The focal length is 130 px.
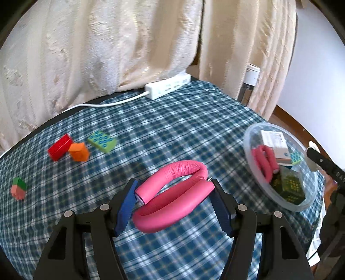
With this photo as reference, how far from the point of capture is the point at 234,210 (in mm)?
70

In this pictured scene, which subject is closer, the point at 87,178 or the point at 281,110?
the point at 87,178

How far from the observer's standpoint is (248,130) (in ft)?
0.797

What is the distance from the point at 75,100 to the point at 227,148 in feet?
1.481

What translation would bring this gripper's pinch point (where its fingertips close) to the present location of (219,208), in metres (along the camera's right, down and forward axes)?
(0.033, 0.010, -0.047)

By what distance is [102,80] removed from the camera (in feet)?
0.970

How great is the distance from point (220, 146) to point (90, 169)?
247 millimetres

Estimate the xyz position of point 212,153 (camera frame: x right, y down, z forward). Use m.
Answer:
(0.072, 0.014, 0.237)

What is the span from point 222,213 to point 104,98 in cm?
42.0

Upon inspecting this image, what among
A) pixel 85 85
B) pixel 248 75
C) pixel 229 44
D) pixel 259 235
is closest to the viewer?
pixel 259 235

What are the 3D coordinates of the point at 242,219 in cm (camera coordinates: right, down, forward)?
(4.1, 4.3, 6.2)

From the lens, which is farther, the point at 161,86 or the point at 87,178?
the point at 161,86

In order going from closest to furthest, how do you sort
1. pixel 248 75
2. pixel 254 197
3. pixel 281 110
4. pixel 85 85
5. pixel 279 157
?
pixel 254 197
pixel 279 157
pixel 85 85
pixel 248 75
pixel 281 110

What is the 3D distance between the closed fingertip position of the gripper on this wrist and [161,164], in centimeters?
8.9

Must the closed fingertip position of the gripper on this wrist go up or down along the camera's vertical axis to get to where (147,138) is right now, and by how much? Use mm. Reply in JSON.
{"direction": "up", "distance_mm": 50}

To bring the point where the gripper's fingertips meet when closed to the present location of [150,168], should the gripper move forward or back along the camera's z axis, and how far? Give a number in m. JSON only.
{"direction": "forward", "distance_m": 0.081}

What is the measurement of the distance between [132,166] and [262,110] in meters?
1.317

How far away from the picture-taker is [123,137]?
256 mm

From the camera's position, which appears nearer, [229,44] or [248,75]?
[229,44]

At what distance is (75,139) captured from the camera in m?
0.246

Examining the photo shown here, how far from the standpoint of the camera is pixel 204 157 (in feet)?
0.758

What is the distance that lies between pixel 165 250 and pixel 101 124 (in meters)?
0.289

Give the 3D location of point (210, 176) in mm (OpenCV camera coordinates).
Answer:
(61, 49, 205)

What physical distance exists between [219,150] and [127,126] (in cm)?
20.1

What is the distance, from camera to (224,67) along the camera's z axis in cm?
46.2

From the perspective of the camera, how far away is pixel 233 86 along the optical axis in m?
0.501

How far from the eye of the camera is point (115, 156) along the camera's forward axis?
8.79 inches
